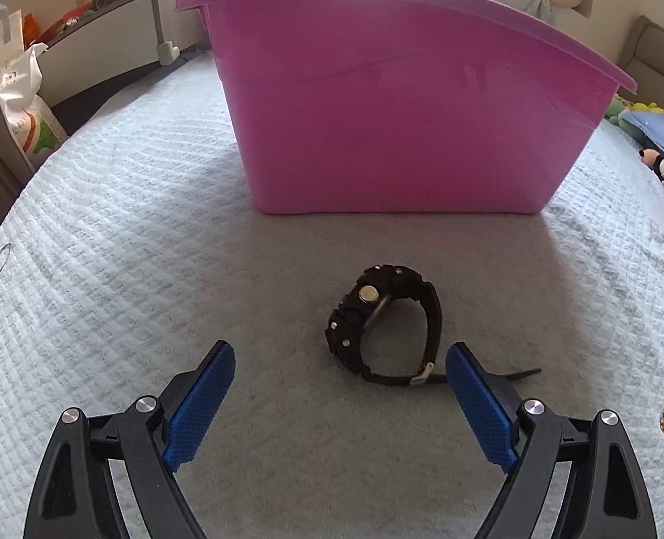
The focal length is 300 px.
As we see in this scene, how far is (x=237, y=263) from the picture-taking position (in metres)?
0.215

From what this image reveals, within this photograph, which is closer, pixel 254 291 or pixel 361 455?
pixel 361 455

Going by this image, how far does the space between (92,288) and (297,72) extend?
232 millimetres

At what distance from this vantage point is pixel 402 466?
13.2 cm

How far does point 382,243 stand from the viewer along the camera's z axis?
0.229 metres

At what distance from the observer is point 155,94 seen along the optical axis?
482 mm

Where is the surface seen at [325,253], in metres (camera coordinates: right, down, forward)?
(-0.005, -0.012, 0.223)

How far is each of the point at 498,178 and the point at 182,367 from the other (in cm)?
27.8

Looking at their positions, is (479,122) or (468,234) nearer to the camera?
(479,122)

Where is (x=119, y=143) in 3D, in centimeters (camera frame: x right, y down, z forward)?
(-33.6, -19.7, 35.0)

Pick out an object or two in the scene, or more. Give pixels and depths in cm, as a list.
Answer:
- black chunky plastic wristwatch [385, 323]: 18.6 cm
- pink plastic tub [404, 125]: 17.3 cm
- pale quilted bed cover [123, 255]: 21.6 cm

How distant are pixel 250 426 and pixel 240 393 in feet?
0.067

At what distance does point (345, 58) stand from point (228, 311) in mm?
172

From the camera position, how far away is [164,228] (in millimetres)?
235

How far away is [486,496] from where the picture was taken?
0.115m

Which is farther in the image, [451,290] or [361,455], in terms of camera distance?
[451,290]

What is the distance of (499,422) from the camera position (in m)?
0.067

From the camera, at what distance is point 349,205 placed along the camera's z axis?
0.238 meters
